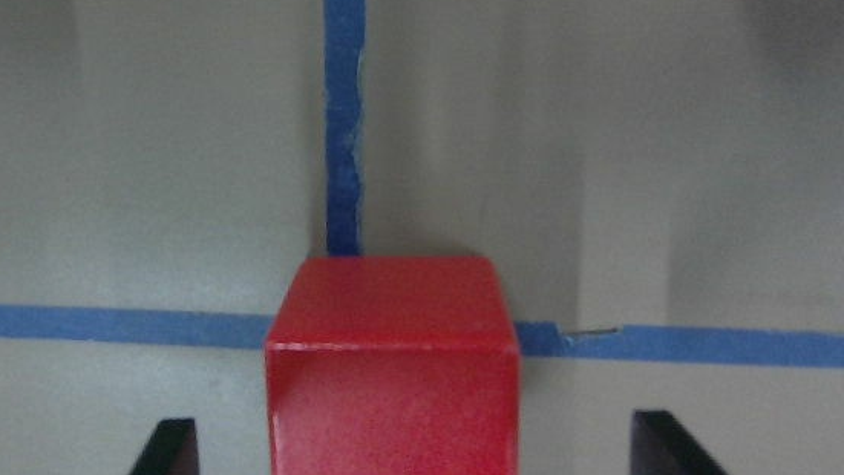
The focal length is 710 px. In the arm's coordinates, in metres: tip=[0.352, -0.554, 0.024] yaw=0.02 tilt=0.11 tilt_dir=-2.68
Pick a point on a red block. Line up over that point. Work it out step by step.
Red block: pixel (392, 394)
Where the gripper would land: (409, 429)
Gap right in the picture ≈ -0.003 m
Gap up in the picture ≈ 0.019 m
Picture right, in the arm's axes = (cos(yaw), sin(yaw)) = (cos(0.02), sin(0.02)) = (1.000, 0.020)
Picture up, in the arm's axes = (-sin(yaw), cos(yaw)) = (-0.020, 1.000)
Move = gap right * picture right + gap up * picture up = -0.003 * (1.000, 0.020) + 0.019 * (-0.020, 1.000) = (-0.003, 0.019) m
Goal = tip + move = (0.352, -0.554) + (-0.003, 0.019) = (0.349, -0.535) m
Length of the move = sqrt((-0.003)^2 + 0.019^2) = 0.019 m
Lined up before moving (within 0.02 m)? 0.019 < 0.02, so yes
